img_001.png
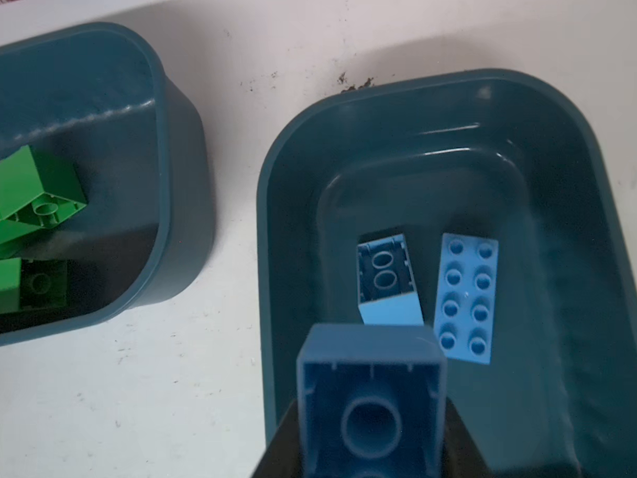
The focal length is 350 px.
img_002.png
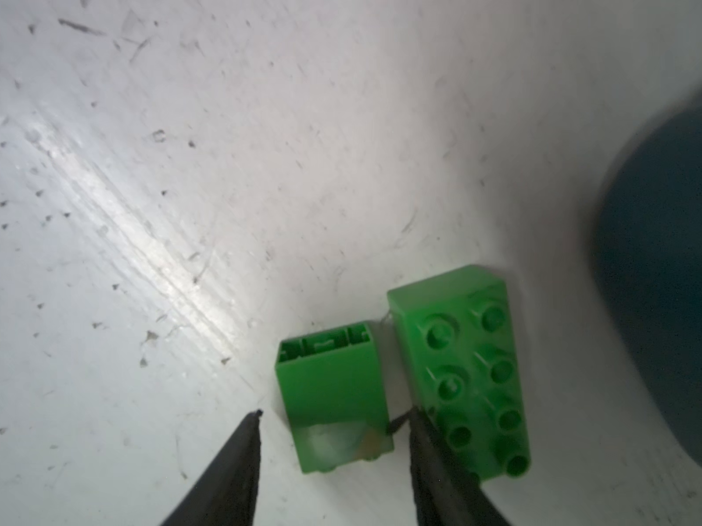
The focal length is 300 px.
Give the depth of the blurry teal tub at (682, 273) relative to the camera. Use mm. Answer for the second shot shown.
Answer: Estimated at 77 mm.
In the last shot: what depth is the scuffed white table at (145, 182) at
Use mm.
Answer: It's about 86 mm away.
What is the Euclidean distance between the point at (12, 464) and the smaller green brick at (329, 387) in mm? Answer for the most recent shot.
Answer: About 118 mm apart.
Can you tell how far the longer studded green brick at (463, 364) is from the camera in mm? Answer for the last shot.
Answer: Around 92 mm.
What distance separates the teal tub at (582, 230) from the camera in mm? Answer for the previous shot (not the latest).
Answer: Looks like 157 mm.
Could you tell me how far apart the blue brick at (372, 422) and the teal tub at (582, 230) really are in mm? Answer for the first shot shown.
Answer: Close to 149 mm.
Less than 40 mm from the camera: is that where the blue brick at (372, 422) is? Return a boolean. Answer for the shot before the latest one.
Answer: false
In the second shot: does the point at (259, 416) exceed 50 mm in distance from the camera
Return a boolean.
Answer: true
